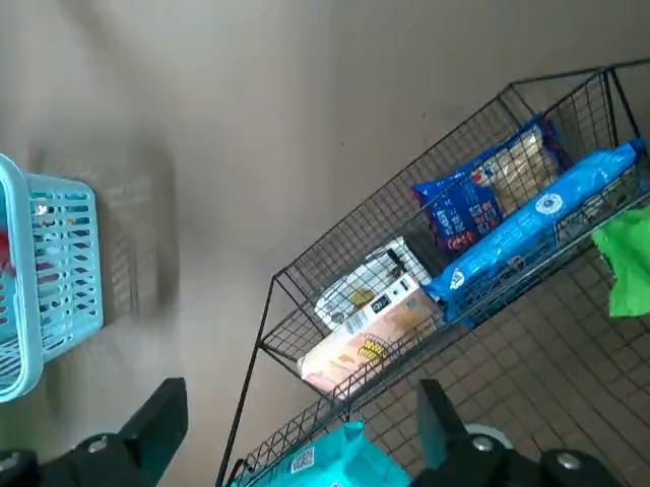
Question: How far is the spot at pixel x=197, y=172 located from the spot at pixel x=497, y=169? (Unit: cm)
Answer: Estimated: 43.7 centimetres.

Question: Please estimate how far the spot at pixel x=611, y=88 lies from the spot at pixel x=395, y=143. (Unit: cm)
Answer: The distance is about 28.2 centimetres.

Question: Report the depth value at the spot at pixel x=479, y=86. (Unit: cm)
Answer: About 54.0 centimetres.

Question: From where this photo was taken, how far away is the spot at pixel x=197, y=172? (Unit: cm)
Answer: It's about 61.9 centimetres away.

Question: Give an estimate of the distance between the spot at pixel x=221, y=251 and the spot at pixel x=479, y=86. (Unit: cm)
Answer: Roughly 45.2 centimetres in a straight line.

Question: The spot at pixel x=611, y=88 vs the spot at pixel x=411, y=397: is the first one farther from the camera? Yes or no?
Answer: no

